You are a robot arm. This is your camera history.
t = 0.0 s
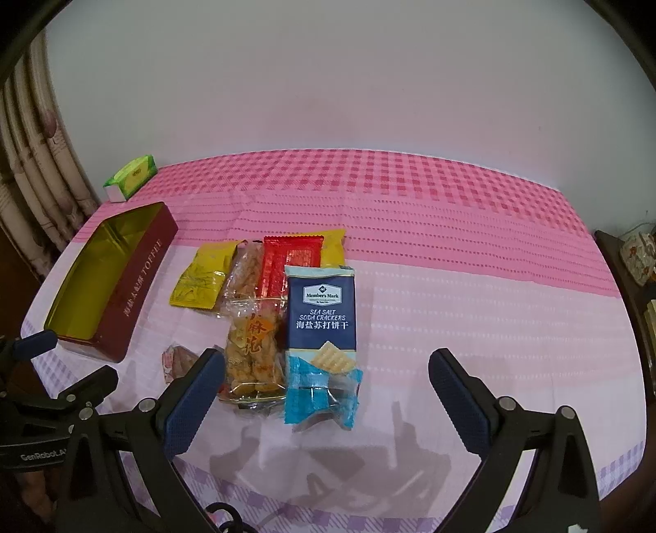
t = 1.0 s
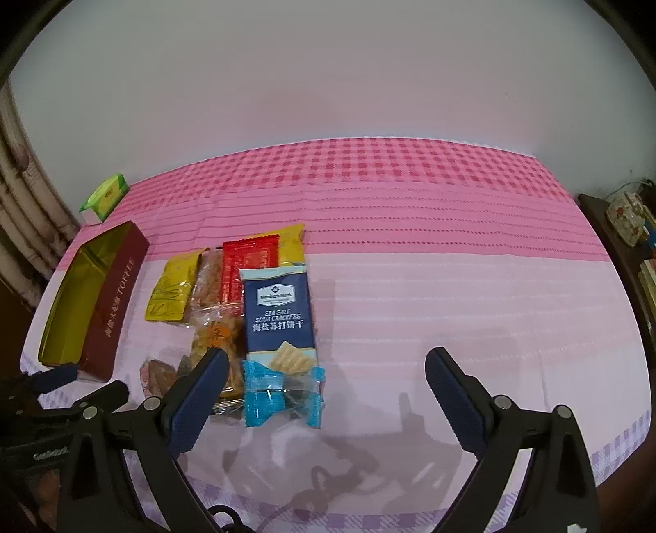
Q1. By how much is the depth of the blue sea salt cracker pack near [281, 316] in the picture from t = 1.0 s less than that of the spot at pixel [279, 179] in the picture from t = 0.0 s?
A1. 210 mm.

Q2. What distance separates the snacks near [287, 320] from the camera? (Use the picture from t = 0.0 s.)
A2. About 192 mm.

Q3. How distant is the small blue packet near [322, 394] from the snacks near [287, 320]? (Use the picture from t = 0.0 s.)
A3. About 68 mm.

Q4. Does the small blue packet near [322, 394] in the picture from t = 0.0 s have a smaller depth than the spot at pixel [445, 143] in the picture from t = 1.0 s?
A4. Yep.

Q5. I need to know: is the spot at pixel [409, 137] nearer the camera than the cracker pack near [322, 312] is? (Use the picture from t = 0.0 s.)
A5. Nope.

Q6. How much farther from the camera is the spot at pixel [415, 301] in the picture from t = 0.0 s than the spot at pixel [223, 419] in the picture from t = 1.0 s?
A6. 58 mm.

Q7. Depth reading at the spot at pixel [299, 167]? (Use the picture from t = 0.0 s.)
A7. About 422 mm.

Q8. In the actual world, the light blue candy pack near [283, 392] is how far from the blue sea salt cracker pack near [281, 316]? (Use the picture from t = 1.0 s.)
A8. About 59 mm.

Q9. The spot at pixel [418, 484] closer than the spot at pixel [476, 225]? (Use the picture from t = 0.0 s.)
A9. Yep.

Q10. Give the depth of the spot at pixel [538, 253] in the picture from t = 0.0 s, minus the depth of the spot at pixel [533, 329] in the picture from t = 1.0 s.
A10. 77 mm.

